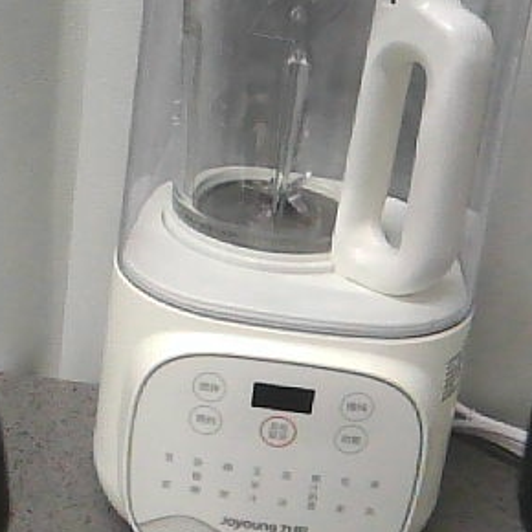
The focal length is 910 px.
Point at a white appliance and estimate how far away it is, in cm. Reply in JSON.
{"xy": [241, 421], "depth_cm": 44.9}
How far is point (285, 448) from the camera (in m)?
0.453
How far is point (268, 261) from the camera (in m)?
0.475
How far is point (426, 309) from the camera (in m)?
0.459
